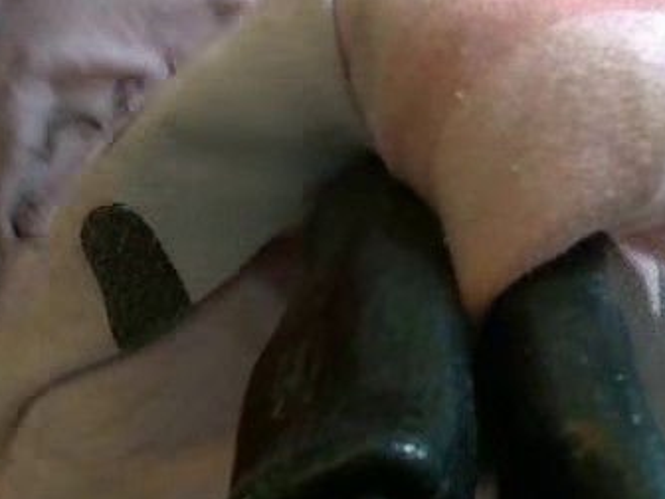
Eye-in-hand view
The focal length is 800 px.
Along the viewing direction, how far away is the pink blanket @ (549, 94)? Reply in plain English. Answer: As far as I can tell, the pink blanket @ (549, 94) is 59 millimeters from the camera.
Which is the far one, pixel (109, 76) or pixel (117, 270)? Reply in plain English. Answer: Between pixel (117, 270) and pixel (109, 76), the one that lies farther from the camera is pixel (109, 76).
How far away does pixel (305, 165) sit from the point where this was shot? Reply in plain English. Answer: The estimated depth of pixel (305, 165) from the camera is 99 millimeters.
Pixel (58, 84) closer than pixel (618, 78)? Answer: no
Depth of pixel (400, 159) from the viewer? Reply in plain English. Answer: Pixel (400, 159) sits 70 millimeters from the camera.
